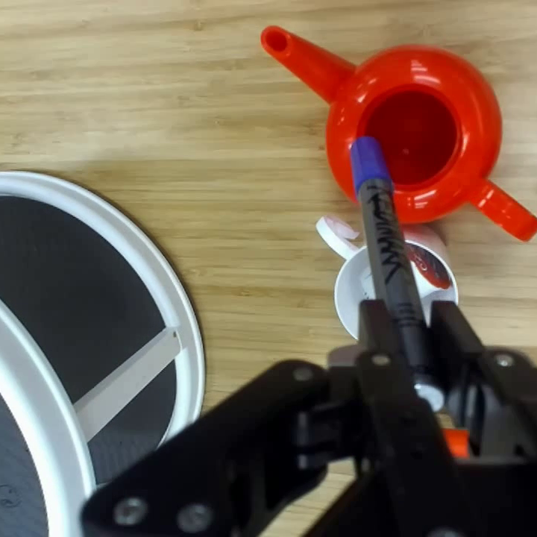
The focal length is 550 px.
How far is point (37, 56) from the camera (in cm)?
42.3
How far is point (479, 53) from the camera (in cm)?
35.4
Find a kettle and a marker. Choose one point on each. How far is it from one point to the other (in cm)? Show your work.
Kettle: pixel (474, 142), depth ≈ 28.7 cm
Marker: pixel (388, 239), depth ≈ 19.2 cm
Gap across the image ≈ 8.1 cm
Depth gap = 28.7 - 19.2 = 9.5 cm
Straight-line distance = sqrt(gap across the image^2 + depth gap^2) = sqrt(8.1^2 + 9.5^2) = 12.5 cm
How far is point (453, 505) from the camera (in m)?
0.075
